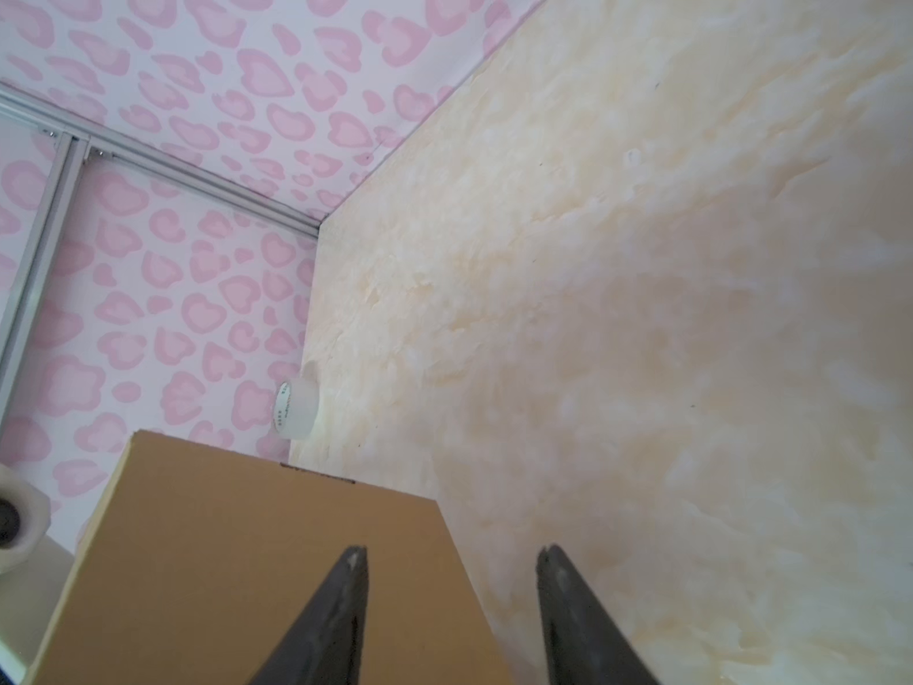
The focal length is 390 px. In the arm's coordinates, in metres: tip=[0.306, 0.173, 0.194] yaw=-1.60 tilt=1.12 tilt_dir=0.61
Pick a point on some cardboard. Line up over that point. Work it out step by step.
Cardboard: at (216, 539)
Spot straight below the gripper: (714, 524)
Error right in the image ≈ -0.092 m
Error up in the image ≈ 0.001 m
Image right, in the arm's axes = (cos(yaw), sin(yaw)) = (cos(-1.60), sin(-1.60)) = (-0.029, -1.000)
Image up, in the arm's axes = (-sin(yaw), cos(yaw)) = (1.000, -0.029)
Move = error right * image right + error up * image up = -0.092 * (-0.029, -1.000) + 0.001 * (1.000, -0.029) = (0.004, 0.092) m
Goal = tip + move = (0.306, 0.173) + (0.004, 0.092) = (0.310, 0.265) m
Distance to move = sqrt(0.004^2 + 0.092^2) = 0.092 m
Lined up before moving (within 0.02 m)? 0.092 >= 0.02, so no
